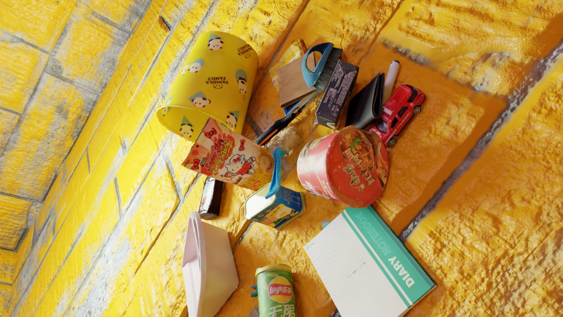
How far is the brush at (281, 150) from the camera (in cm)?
83.5
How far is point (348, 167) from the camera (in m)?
0.653
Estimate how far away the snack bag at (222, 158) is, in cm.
90.3
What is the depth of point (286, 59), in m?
0.983
